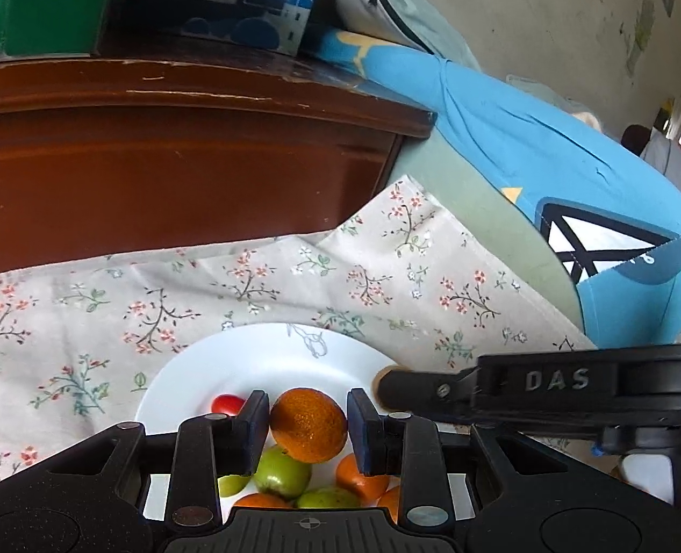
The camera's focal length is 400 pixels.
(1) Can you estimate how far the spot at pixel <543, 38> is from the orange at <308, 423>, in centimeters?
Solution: distance from the orange at <308, 423> to the spot at pixel <543, 38> is roughly 126.7 cm
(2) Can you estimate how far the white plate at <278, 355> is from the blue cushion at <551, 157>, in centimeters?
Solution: distance from the blue cushion at <551, 157> to the white plate at <278, 355> is roughly 26.5 cm
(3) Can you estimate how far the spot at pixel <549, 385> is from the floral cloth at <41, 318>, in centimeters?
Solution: distance from the floral cloth at <41, 318> to the spot at pixel <549, 385> is roughly 28.6 cm
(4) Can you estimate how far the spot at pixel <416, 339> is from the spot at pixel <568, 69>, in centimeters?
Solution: distance from the spot at pixel <568, 69> to the spot at pixel <416, 339> is roughly 126.9 cm
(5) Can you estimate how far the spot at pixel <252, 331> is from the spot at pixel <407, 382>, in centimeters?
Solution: distance from the spot at pixel <407, 382> to the spot at pixel <252, 331> is roughly 13.0 cm
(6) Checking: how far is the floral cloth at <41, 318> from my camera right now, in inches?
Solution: Looking through the camera, the floral cloth at <41, 318> is about 8.4 in away.
